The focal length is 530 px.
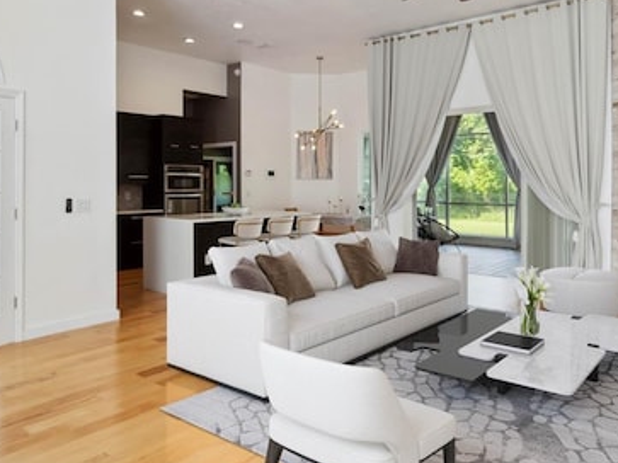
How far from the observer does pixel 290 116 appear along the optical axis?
406 inches

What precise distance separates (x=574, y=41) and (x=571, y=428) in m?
4.60

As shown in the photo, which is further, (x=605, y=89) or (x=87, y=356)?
(x=605, y=89)

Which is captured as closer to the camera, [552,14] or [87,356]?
[87,356]

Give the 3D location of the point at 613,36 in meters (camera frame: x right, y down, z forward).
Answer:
(3.41, -2.18, 5.66)

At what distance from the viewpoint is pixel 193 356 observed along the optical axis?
3786mm

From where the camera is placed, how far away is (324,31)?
738 centimetres

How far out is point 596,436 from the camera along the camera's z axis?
288 cm

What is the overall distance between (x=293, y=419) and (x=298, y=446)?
0.10 m

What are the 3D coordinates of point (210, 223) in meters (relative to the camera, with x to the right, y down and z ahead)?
(-1.19, -0.11, 6.51)

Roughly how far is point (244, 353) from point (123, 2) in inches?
193

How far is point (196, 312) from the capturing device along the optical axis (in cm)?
372

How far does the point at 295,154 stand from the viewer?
406 inches

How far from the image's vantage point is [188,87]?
9.05 m

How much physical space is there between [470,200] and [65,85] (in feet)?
24.5

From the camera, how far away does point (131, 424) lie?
3123mm

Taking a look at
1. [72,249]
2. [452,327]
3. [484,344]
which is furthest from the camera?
[72,249]

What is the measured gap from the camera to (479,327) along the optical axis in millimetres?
4078

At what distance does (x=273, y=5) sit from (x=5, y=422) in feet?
16.9

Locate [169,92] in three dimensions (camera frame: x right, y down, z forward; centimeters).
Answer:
(-232, -234, 882)

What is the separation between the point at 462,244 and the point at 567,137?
490 cm

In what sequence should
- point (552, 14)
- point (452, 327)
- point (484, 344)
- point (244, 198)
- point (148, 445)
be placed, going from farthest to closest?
point (244, 198) → point (552, 14) → point (452, 327) → point (484, 344) → point (148, 445)

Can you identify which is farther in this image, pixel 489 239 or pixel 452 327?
pixel 489 239
